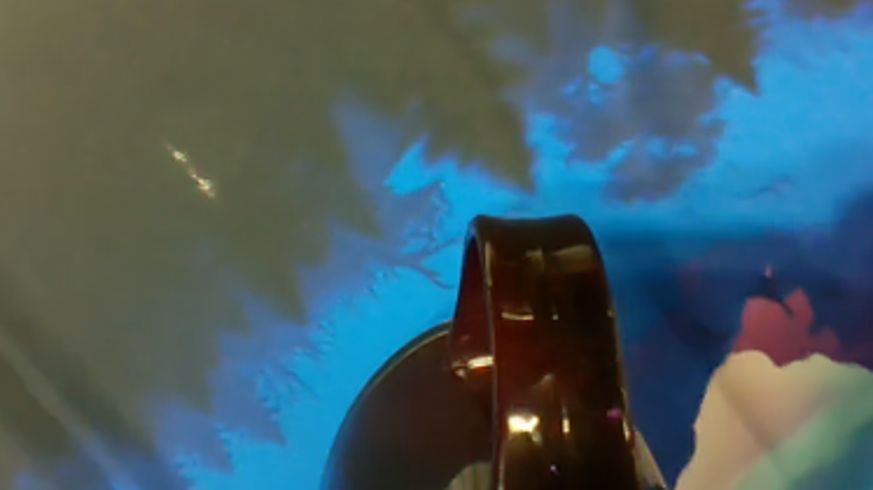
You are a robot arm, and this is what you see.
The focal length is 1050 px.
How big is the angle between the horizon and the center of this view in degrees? 84 degrees
